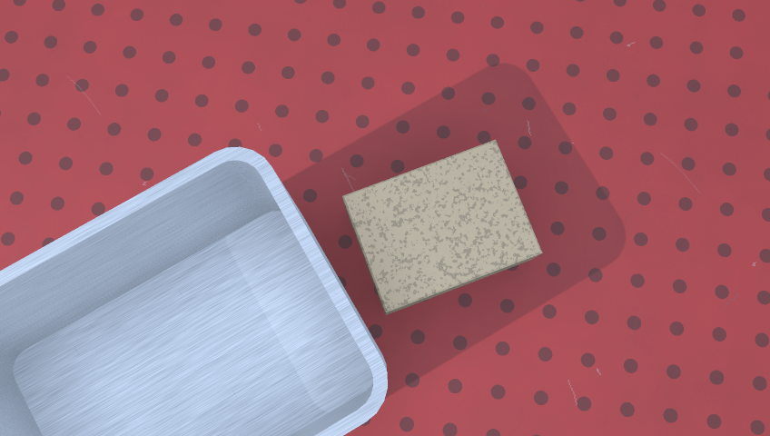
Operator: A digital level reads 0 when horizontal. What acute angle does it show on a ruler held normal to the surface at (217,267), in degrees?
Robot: 90
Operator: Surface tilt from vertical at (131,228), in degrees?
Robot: 0
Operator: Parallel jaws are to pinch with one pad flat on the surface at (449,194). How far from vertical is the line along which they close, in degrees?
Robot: 0
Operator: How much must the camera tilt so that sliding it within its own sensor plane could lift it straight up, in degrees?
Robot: 81
